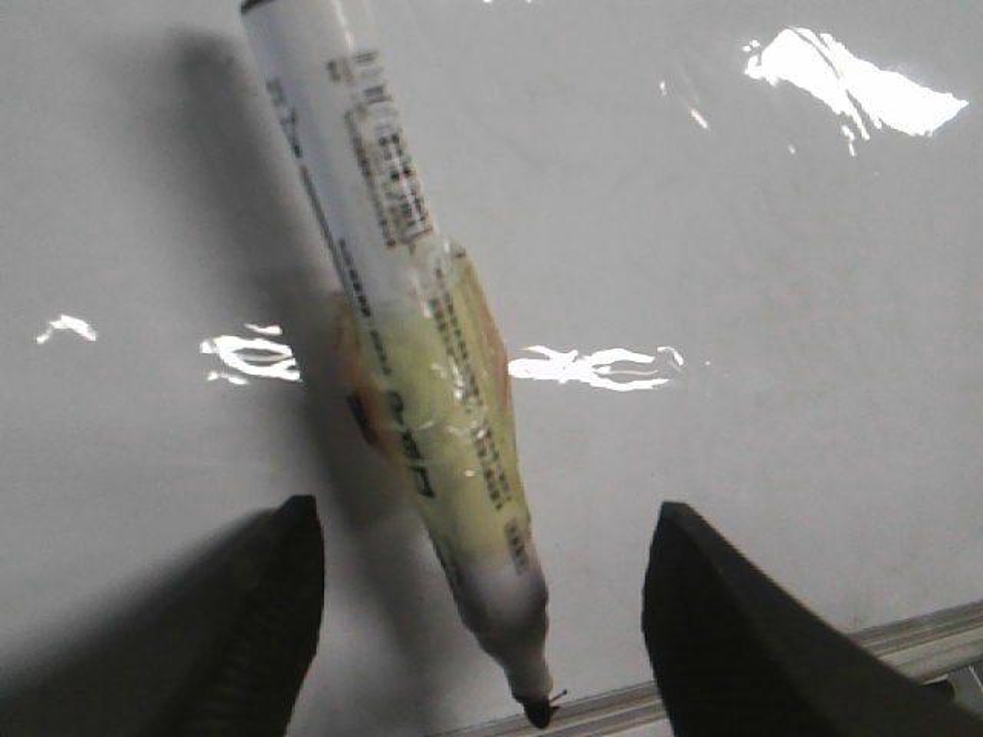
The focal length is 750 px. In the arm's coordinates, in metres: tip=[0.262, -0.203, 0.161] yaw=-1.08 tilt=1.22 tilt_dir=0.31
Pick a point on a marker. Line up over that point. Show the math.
Marker: at (415, 352)
Going straight down, the gripper lands at: (489, 553)
Gap right in the image: about -0.023 m
Gap up in the image: about 0.014 m
Image right, in the arm's axes = (cos(yaw), sin(yaw)) = (cos(-1.08), sin(-1.08)) = (0.471, -0.882)
Image up, in the arm's axes = (-sin(yaw), cos(yaw)) = (0.882, 0.471)
Move = gap right * image right + gap up * image up = -0.023 * (0.471, -0.882) + 0.014 * (0.882, 0.471) = (0.002, 0.027) m
Target = tip + move = (0.262, -0.203) + (0.002, 0.027) = (0.264, -0.176) m
Length of the move = sqrt(0.002^2 + 0.027^2) = 0.027 m
Lined up to begin with (within 0.02 m)? 0.027 >= 0.02, so no
